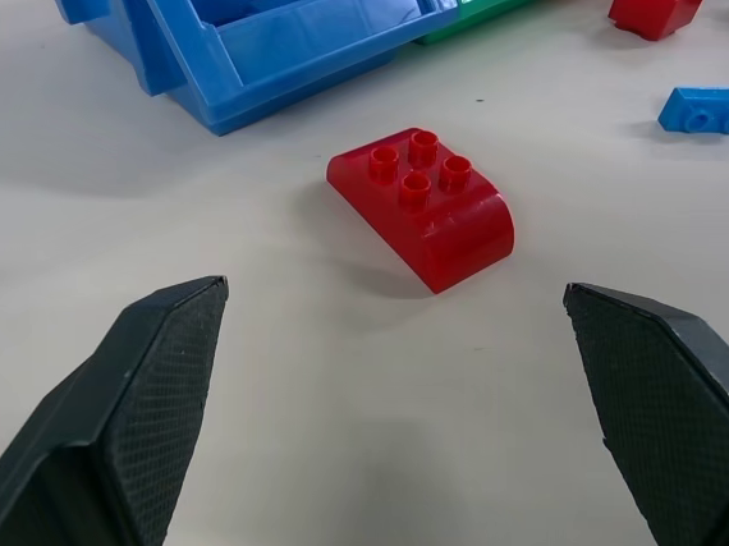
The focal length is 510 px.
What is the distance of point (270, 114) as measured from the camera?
0.207 m

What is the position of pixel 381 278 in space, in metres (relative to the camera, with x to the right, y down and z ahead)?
(0.005, 0.001, 0.151)

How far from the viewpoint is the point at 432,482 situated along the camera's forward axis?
0.361ft

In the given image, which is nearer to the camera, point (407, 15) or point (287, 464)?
point (287, 464)

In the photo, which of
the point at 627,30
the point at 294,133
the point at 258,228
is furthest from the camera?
the point at 627,30

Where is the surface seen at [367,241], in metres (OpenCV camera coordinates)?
(0.001, -0.010, 0.161)

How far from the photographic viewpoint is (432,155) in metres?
0.156

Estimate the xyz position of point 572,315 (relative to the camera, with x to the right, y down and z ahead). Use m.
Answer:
(0.042, 0.008, 0.101)

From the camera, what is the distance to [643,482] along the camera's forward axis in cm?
7.5

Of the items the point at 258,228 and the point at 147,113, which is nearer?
the point at 258,228

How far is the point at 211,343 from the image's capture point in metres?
0.093

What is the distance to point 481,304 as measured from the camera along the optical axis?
0.144 meters

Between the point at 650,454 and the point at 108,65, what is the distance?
265mm

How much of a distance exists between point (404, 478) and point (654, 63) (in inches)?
9.40

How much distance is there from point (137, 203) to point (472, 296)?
117 millimetres

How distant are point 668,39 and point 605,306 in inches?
9.66

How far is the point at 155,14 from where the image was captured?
0.164 metres

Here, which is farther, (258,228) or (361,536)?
(258,228)

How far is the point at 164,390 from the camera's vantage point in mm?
70

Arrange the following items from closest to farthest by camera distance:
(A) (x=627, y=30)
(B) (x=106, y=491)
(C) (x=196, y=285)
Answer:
1. (B) (x=106, y=491)
2. (C) (x=196, y=285)
3. (A) (x=627, y=30)

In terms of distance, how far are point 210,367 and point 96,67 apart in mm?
211

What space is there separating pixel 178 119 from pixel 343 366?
0.138 m

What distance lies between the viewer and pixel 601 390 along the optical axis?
0.291 ft
